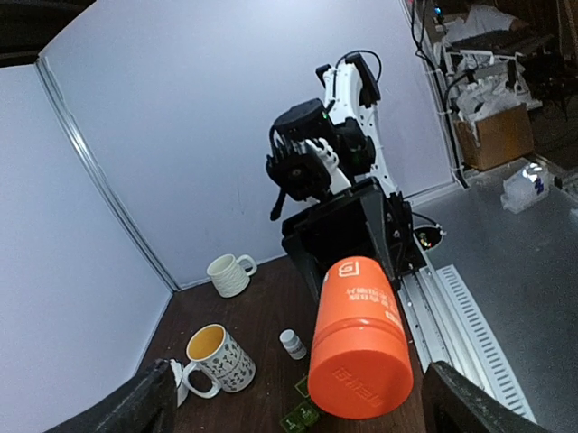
Q1. For which would a laser rangefinder at the camera measure a longer light flight time: the orange cap located at (359, 369) or the patterned mug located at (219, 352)?
A1. the patterned mug

Q2. Suppose a sound pulse were emitted from the camera. Which would it hit sooner, the patterned mug or the orange cap located at (359, 369)?
A2. the orange cap

Q3. If the orange cap located at (359, 369) is handed over to where the patterned mug sits, which way does it travel in the image, right or left?
A3. left

Q4. If the orange cap located at (359, 369) were pushed toward the left edge of the photo, would it get horizontally farther from the patterned mug?
A4. no

